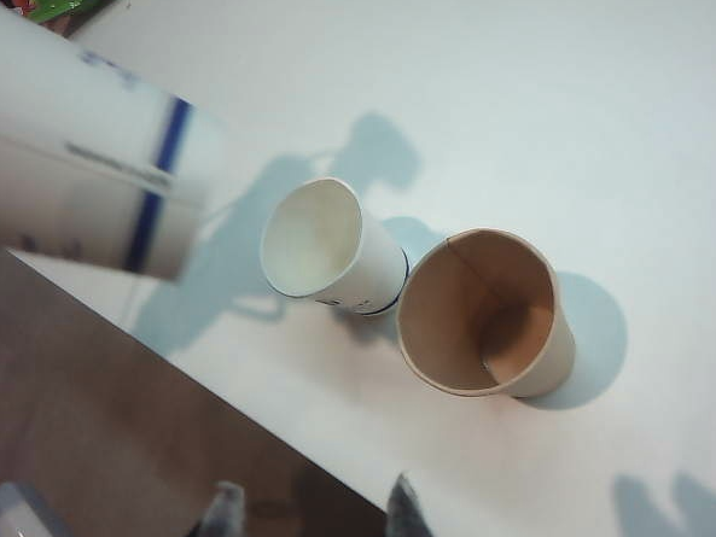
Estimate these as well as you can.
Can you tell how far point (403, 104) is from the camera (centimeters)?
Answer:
42.8
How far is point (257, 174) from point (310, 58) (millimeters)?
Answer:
118
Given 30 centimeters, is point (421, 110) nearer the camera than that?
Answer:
no
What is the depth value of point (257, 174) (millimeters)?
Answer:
490
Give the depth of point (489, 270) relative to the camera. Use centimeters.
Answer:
28.0
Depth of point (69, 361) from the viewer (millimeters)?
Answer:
1800
